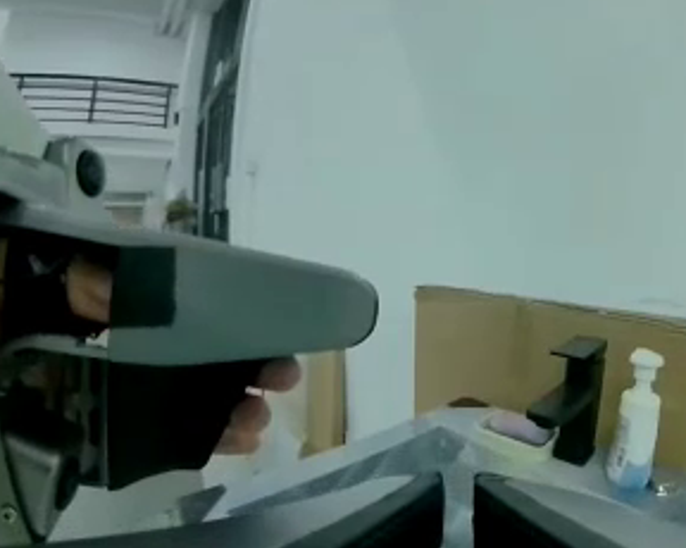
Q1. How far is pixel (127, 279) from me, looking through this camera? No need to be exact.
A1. 3 inches or so.

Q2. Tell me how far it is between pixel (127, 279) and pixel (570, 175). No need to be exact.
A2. That's roughly 24 inches.

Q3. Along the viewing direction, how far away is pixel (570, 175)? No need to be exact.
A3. 19 inches, roughly.

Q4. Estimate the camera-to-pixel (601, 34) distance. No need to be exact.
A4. 17 inches, roughly.

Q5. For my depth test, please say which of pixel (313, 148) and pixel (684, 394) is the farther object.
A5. Pixel (313, 148) sits farther back.

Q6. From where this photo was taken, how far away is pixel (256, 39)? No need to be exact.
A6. 81 inches from the camera.

